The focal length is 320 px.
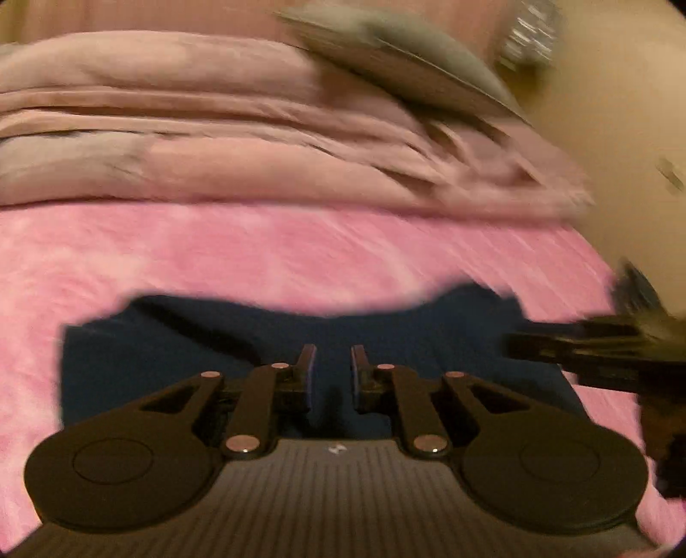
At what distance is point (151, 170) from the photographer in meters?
0.290

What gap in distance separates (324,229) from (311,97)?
0.171 metres

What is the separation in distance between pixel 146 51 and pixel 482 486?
1.378 feet

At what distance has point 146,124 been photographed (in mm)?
272

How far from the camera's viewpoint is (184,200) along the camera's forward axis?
30.8cm

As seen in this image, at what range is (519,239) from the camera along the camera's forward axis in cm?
52.7

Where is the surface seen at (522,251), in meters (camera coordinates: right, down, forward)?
(0.321, -0.043, 0.492)

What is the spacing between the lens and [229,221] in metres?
0.304

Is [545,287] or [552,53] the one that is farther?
[552,53]

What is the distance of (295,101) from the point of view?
34.7 cm

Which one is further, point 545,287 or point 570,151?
point 570,151

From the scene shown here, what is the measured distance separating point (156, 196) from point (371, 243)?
0.244 metres

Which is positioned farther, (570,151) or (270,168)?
(570,151)

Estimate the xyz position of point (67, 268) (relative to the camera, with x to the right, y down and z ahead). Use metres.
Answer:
(-0.227, -0.007, 0.197)

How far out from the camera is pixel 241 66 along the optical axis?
11.70 inches

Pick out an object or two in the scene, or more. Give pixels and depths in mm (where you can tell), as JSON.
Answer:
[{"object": "pink bedspread", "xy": [257, 258], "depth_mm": 283}, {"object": "navy garment", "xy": [172, 356]}]

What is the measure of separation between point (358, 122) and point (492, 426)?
404mm

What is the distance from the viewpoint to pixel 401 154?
0.412 m
